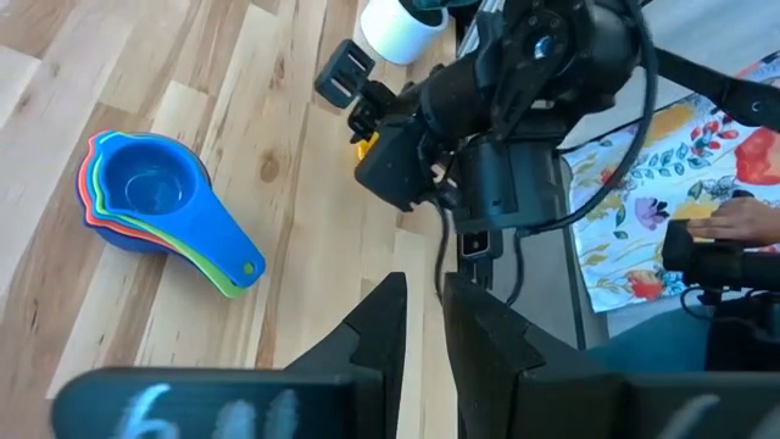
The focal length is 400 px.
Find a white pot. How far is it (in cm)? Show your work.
Pixel: (399, 35)
Opposite edges: (360, 25), (434, 38)
Apparent size = √((434 - 360)² + (38 - 25)²) = 75 px
Actual size ≈ 10.3 cm
Distance = focal length × actual size / apparent size = 400 × 10.3 / 75 = 54.9 cm
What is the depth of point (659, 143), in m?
1.88
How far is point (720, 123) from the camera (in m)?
1.70
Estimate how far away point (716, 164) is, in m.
1.69
